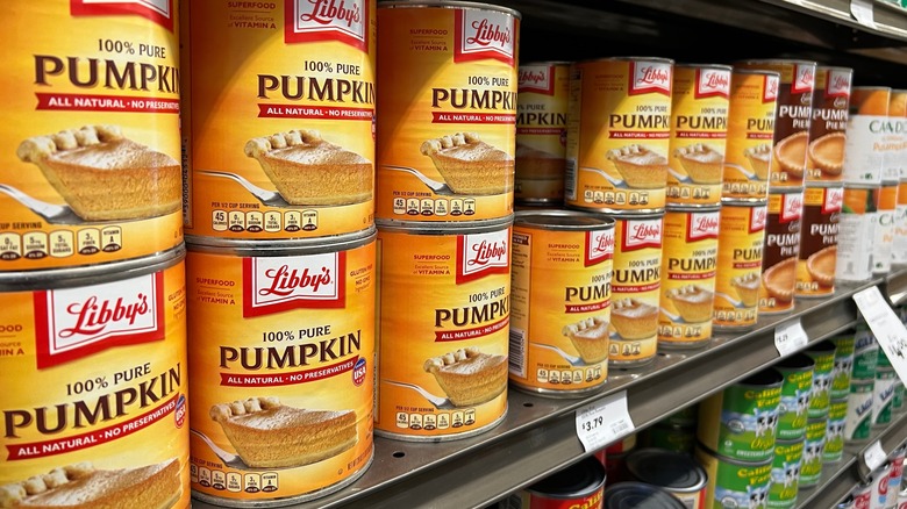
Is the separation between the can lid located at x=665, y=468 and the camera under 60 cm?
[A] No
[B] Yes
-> [A] No
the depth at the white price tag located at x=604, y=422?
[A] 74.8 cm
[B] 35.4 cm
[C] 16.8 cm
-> [A] 74.8 cm
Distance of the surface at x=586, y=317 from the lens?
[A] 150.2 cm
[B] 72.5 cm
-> [B] 72.5 cm
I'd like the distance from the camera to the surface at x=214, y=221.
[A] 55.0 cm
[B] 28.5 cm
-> [A] 55.0 cm
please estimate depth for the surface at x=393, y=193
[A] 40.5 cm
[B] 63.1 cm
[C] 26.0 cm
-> [B] 63.1 cm
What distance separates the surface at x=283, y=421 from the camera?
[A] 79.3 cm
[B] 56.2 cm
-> [B] 56.2 cm
